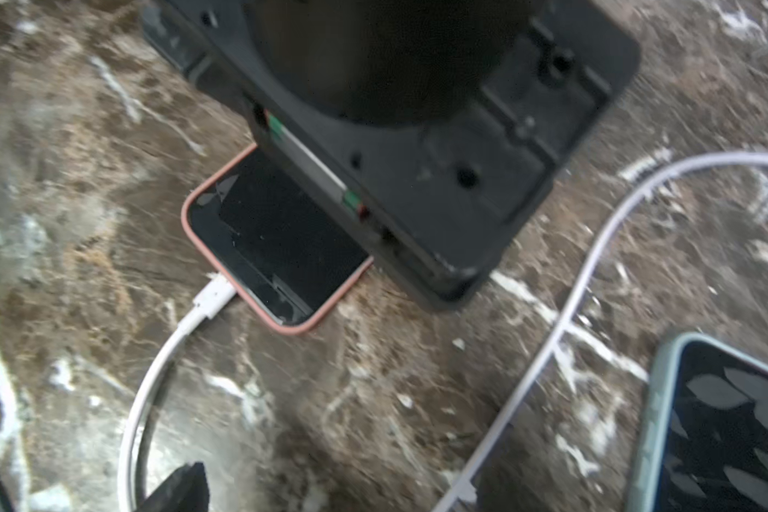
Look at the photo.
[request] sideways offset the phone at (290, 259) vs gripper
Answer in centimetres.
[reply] left 2.1 cm
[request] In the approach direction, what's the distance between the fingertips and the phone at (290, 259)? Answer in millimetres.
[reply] 80 mm
